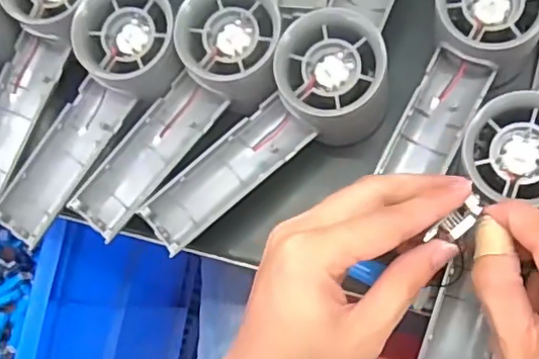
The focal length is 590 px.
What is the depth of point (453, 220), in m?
0.27
